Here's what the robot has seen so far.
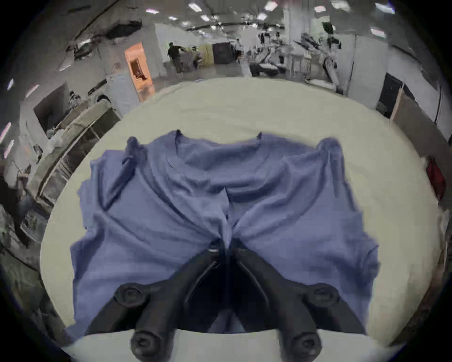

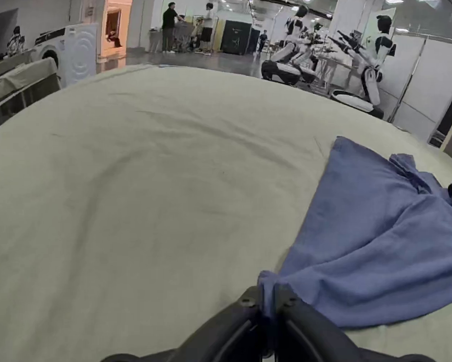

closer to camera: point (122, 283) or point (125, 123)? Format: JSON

{"estimate": "point (122, 283)"}

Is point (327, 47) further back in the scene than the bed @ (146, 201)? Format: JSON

{"estimate": true}

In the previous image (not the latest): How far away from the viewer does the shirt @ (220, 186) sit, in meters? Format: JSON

{"estimate_m": 0.145}

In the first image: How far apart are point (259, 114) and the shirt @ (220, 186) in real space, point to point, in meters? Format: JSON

{"estimate_m": 0.234}

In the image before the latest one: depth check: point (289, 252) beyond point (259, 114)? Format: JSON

{"estimate": false}

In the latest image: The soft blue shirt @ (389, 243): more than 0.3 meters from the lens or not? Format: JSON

{"estimate": false}

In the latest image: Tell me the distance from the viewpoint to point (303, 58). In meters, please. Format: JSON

{"estimate_m": 3.975}

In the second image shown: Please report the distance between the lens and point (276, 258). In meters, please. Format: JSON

{"estimate_m": 0.160}

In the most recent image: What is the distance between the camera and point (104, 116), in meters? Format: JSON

{"estimate_m": 0.355}

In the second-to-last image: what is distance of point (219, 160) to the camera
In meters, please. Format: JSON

{"estimate_m": 0.173}

